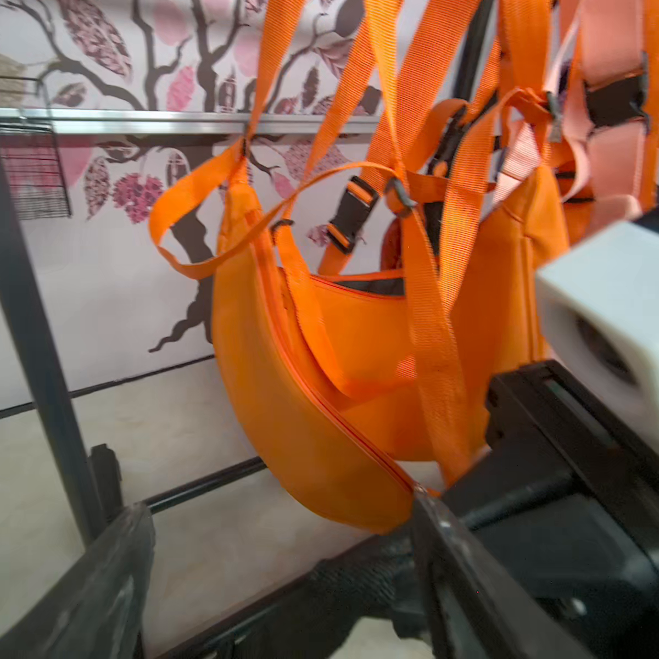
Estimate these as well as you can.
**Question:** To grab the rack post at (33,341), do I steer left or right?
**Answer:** left

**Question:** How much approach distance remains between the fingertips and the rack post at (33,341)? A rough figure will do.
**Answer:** about 0.13 meters

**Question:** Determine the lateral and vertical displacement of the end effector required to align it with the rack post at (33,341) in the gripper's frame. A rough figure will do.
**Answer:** left by 0.15 meters, down by 0.03 meters

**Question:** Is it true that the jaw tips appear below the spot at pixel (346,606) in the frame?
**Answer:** no

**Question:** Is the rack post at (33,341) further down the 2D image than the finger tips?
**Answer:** no

